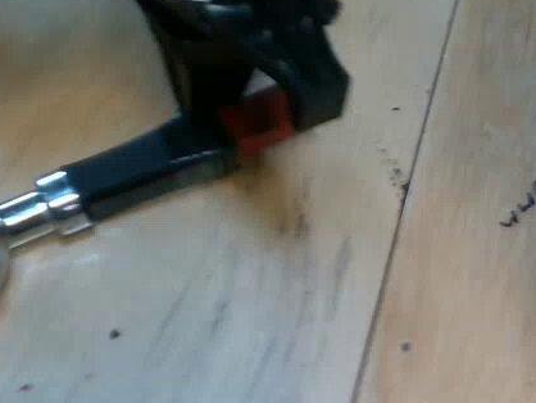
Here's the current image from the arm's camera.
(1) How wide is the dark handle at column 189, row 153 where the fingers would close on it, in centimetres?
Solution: 2.5 centimetres
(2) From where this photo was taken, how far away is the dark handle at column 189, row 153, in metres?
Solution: 0.335 metres
